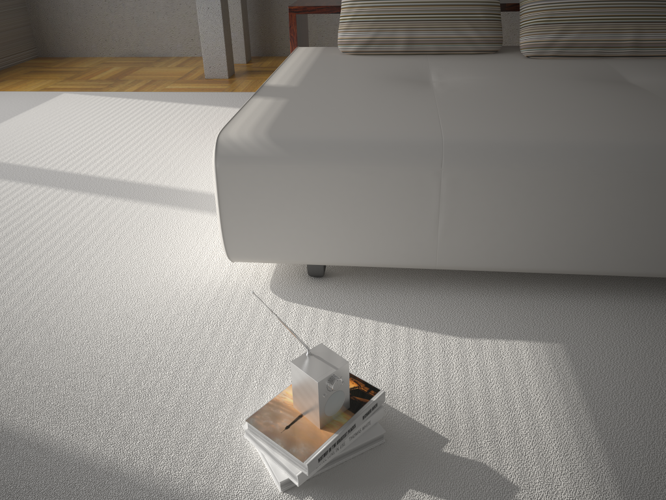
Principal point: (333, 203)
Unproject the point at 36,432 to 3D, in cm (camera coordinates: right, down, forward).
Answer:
(-71, 54, 137)

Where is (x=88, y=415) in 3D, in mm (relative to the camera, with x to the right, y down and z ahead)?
(-600, 520, 1413)

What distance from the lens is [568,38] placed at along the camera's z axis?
2.55 meters

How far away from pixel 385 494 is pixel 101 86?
13.9ft

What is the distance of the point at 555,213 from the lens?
1.66m

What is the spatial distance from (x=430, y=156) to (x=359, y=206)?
26cm

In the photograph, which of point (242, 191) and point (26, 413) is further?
point (242, 191)

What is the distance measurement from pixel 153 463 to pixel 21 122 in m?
3.14

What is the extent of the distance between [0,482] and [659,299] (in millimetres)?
1845

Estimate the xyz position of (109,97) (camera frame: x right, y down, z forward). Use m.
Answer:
(-1.66, -0.79, 4.27)

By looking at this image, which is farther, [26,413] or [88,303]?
[88,303]

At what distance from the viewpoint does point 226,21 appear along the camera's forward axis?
4639 millimetres

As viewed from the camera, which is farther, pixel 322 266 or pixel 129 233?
pixel 129 233

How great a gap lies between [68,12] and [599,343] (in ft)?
18.6

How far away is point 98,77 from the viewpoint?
4.90 metres

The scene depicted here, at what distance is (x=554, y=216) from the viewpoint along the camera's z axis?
5.47 ft

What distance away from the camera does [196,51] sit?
5.63m

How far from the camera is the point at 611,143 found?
1604 millimetres

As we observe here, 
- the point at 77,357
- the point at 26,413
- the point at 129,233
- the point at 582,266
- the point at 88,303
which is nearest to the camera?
the point at 26,413

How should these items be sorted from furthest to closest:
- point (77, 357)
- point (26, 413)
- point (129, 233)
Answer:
point (129, 233), point (77, 357), point (26, 413)

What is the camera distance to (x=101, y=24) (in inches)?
221

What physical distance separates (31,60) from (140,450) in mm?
5411

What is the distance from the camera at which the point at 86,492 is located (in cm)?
122
